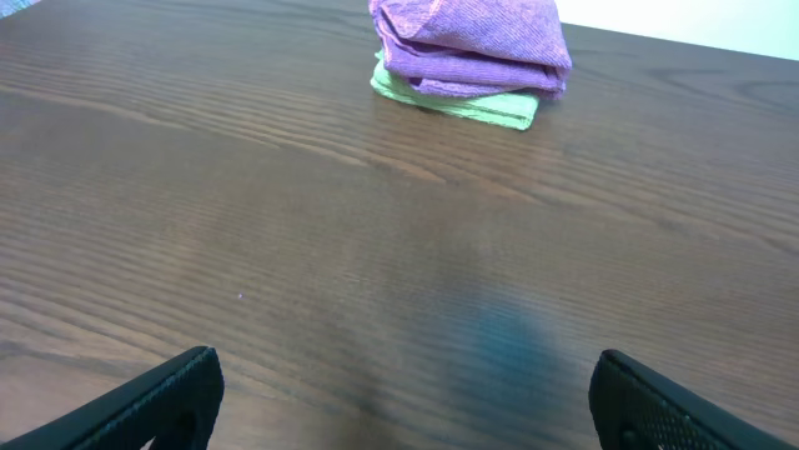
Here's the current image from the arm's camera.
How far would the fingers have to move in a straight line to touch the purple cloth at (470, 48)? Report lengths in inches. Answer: about 10.8 inches
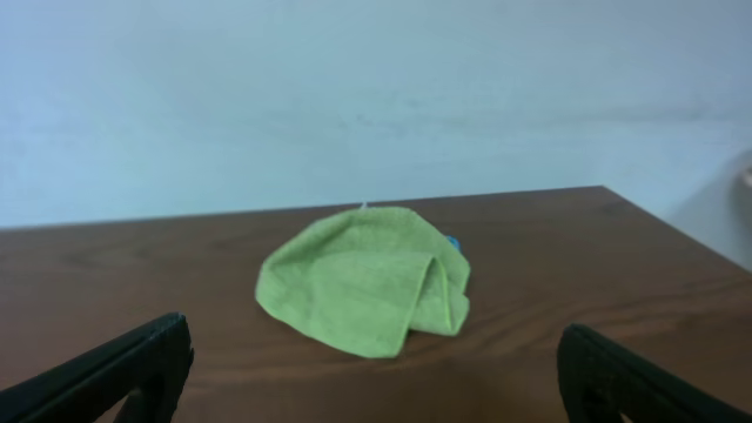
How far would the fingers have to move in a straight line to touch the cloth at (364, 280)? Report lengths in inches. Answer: about 12.8 inches
